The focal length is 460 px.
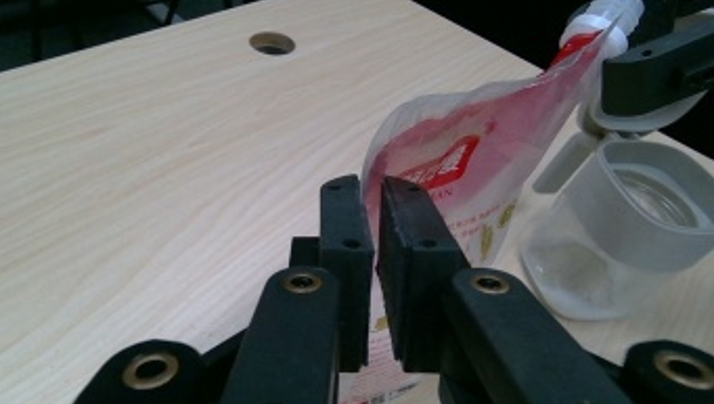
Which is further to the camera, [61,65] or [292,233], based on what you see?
[61,65]

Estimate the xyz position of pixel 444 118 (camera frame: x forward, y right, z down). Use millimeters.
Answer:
(121, 23, -22)

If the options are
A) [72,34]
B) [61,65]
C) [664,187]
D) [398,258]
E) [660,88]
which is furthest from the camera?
[72,34]

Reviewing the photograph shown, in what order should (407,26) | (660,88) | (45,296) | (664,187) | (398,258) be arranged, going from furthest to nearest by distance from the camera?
(407,26)
(664,187)
(45,296)
(660,88)
(398,258)

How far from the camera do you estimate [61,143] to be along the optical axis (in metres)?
0.33

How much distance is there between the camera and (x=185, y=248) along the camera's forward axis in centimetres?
29.4

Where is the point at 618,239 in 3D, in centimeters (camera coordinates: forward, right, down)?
(26.5, 15.0, 2.2)

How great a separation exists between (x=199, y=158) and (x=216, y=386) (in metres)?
0.31

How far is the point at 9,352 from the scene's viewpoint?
228 mm

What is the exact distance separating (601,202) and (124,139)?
0.34 m

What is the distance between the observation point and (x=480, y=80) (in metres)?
0.53

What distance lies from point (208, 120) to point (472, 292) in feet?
1.16

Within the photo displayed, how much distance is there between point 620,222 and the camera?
260 millimetres

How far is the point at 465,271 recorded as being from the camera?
0.08 m

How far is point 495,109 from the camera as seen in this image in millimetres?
126

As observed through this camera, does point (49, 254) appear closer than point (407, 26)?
Yes

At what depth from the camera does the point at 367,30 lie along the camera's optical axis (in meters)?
0.56

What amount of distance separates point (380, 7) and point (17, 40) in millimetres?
1394

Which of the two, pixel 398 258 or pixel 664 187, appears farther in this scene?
pixel 664 187

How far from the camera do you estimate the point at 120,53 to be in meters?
0.43

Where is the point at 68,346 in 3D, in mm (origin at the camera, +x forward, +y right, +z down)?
(236, -157, 78)

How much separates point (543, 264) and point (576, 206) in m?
0.06

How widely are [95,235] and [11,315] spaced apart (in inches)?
2.55
